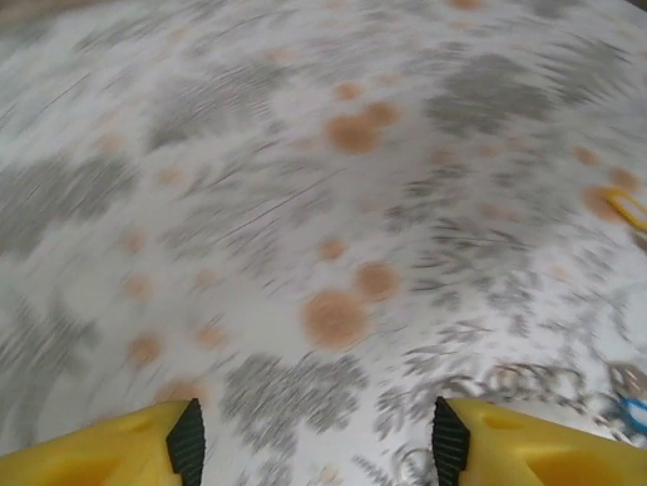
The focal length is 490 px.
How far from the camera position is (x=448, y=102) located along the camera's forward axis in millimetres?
459

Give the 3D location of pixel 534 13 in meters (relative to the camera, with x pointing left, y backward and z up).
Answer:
(-0.250, -0.580, 0.272)

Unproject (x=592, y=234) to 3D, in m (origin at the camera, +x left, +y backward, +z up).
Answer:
(-0.212, -0.389, 0.007)

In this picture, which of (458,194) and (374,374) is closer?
(374,374)

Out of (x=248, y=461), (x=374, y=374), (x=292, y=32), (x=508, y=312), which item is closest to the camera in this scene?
(x=248, y=461)

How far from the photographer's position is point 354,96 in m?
0.444

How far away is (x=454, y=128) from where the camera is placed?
0.438 m

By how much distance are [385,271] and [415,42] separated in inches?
11.37

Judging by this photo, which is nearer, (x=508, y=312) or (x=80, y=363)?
(x=80, y=363)

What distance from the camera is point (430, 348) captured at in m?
0.312

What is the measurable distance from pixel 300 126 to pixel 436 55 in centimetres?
18.7

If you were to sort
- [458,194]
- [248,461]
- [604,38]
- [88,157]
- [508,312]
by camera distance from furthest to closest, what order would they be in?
1. [604,38]
2. [458,194]
3. [88,157]
4. [508,312]
5. [248,461]

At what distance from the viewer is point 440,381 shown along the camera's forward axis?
0.300m

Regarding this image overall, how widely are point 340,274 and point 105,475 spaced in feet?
0.875

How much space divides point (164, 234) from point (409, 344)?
0.179 m

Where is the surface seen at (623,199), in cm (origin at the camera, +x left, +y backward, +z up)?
(-25.3, -41.5, 3.7)

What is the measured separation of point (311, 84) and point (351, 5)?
151 mm

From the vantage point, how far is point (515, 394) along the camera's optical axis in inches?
11.89

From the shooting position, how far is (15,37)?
0.426 meters

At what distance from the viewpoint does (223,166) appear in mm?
374

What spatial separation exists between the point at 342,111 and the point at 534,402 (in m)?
0.274

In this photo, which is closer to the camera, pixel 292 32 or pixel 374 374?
pixel 374 374

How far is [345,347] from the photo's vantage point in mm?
304
